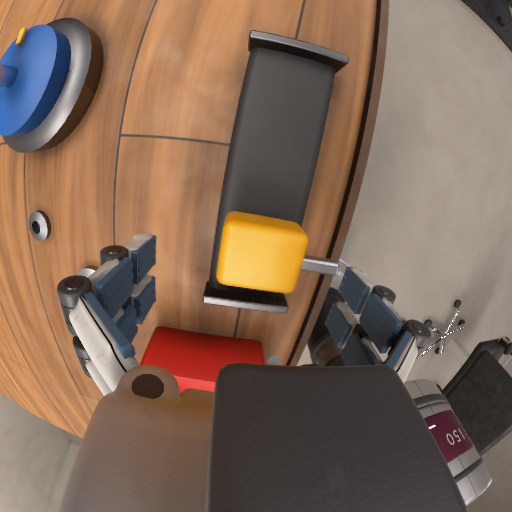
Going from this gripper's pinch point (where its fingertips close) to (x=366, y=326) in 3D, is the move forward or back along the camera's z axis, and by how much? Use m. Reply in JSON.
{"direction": "back", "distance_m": 0.035}

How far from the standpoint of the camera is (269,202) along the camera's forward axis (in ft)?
0.59

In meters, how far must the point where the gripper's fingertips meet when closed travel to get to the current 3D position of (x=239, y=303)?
0.05

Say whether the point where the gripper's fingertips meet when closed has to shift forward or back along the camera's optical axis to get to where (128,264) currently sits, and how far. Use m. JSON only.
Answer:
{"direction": "back", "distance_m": 0.051}

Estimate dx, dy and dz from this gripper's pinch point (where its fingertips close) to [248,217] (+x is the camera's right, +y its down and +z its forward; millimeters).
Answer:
(0, -43, 5)

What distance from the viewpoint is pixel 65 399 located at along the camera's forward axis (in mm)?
338

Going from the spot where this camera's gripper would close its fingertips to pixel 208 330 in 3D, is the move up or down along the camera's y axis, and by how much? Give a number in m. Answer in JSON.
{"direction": "down", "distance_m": 0.067}

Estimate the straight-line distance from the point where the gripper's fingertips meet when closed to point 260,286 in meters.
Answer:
0.01

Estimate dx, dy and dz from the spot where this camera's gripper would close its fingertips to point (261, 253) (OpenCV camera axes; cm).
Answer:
(0.8, -2.0, -0.3)

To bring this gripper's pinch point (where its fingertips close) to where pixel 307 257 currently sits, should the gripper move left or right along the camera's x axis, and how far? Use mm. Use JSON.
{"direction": "right", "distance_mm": 39}

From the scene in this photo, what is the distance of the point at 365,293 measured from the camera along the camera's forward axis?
0.12 meters

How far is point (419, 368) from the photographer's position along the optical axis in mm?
1703

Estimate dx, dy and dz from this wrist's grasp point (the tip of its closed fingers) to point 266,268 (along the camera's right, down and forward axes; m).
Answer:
(0.011, -0.010, 0.002)

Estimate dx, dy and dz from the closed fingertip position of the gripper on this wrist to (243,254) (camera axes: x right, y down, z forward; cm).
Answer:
(-0.3, -1.9, -0.3)

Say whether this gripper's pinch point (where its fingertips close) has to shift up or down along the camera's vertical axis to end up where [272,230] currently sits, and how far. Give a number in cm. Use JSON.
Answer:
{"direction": "up", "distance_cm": 3.4}

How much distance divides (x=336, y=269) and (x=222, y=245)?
8.0 centimetres

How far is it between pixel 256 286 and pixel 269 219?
46mm

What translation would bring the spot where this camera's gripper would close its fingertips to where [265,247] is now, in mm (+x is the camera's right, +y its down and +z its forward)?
(10, -23, -4)

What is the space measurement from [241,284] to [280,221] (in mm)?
50

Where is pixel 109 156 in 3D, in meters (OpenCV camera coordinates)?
(-0.136, -0.093, 0.178)
